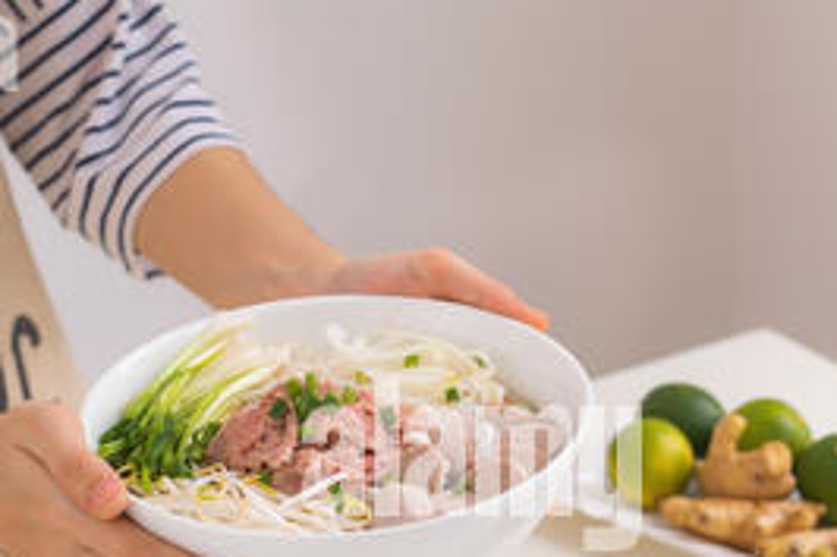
[request] Next, the distance between the white bowl of soup near (347,442) and the ginger root near (737,517). A rough figure will do. Answer in a sentence.
[reply] As the crow flies, the white bowl of soup near (347,442) to the ginger root near (737,517) is 0.3 meters.
[request] If I'm looking through this camera, how far away is the white bowl of soup near (347,442)? A rough figure will do. Answer in a sentence.
[reply] Relative to the camera, the white bowl of soup near (347,442) sits at a depth of 1.2 meters.
[request] camera to the ginger root near (737,517) distance pls
A rough figure will do. Answer in a sentence.
[reply] The ginger root near (737,517) is at a depth of 1.4 meters.
